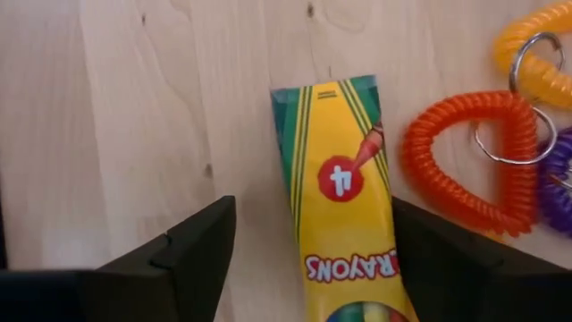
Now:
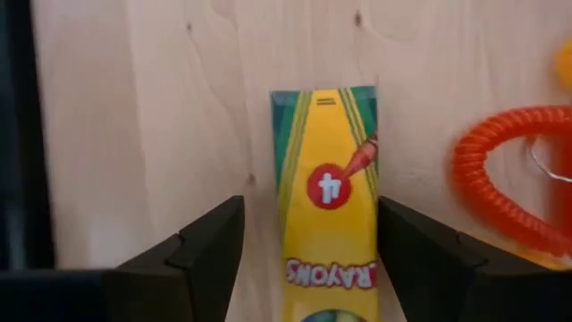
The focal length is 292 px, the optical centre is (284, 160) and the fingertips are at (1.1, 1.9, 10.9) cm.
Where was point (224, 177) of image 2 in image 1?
[182, 171]
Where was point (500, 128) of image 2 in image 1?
[444, 113]
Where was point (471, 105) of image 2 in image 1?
[419, 91]
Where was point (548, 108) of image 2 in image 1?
[488, 94]
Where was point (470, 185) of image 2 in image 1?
[419, 168]
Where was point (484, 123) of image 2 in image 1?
[431, 109]
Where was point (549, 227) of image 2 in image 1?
[490, 206]
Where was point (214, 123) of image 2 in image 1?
[171, 119]
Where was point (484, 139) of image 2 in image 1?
[431, 124]
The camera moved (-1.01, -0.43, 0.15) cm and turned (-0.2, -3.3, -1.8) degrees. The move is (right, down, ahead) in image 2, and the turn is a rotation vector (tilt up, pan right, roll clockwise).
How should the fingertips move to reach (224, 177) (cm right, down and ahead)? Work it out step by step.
Same point in image 1: (182, 171)
Lens distortion: small
With the camera's turn undone = (182, 171) rotated by (0.2, 3.3, 1.8) degrees = (200, 167)
Shift in x = 200 - 224 = -24 px
Pixels from centre = 200 - 284 = -84 px
Depth = (focal length * move right - pixels from centre * move ahead) / shift = (292 * (-1.01) - (-84) * 0.15) / (-24) = (-294.92 - (-12.6)) / (-24) = -282.32 / (-24) = 11.8 cm
Right of the camera = (x - centre x) * depth / focal length = (224 - 284) * 11.8 / 292 = -2.4 cm
Down from the camera = (y - centre y) * depth / focal length = (177 - 160) * 11.8 / 292 = 0.7 cm
From the fingertips = (right, down, depth) - fingertips = (-2.4, 0.7, 11.8) - (1.1, 1.9, 10.9) = (-3.5, -1.2, 0.9) cm
Between the fingers? maybe
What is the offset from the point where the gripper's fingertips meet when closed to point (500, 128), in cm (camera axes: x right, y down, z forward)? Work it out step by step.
Same point in image 1: (444, 113)
Lens distortion: small
With the camera's turn undone = (444, 113) rotated by (0.2, 3.3, 1.8) degrees = (468, 116)
Shift in x = 468 - 500 = -32 px
Pixels from centre = 468 - 284 = 184 px
Depth = (focal length * move right - pixels from centre * move ahead) / shift = (292 * (-1.01) - 184 * 0.15) / (-32) = (-294.92 - 27.6) / (-32) = -322.52 / (-32) = 10.1 cm
Right of the camera = (x - centre x) * depth / focal length = (500 - 284) * 10.1 / 292 = 7.5 cm
Down from the camera = (y - centre y) * depth / focal length = (128 - 160) * 10.1 / 292 = -1.1 cm
From the fingertips = (right, down, depth) - fingertips = (7.5, -1.1, 10.1) - (1.1, 1.9, 10.9) = (6.4, -3.0, -0.8) cm
Between the fingers? no
